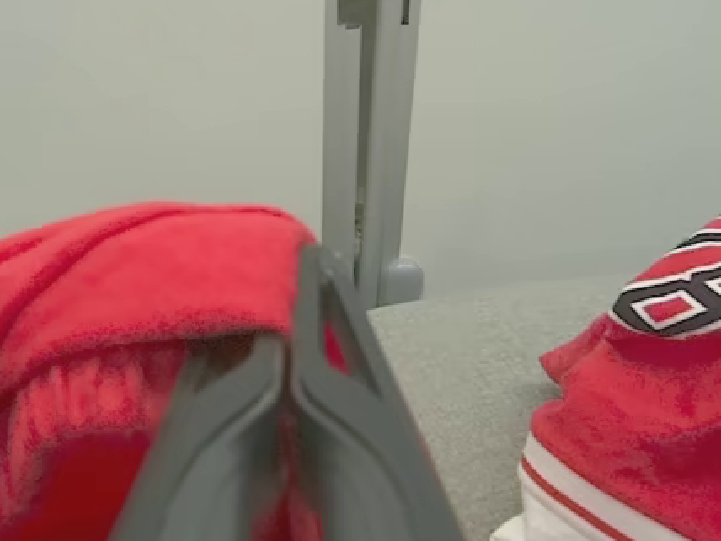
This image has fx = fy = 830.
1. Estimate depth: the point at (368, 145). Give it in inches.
30.4 in
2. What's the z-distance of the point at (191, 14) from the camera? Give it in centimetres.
68.3 cm
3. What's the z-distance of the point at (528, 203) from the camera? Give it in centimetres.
83.9 cm
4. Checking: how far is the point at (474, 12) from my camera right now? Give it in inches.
29.2 in
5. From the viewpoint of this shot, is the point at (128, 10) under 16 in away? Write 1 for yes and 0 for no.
0
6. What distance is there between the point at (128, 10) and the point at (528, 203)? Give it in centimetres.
42.0 cm
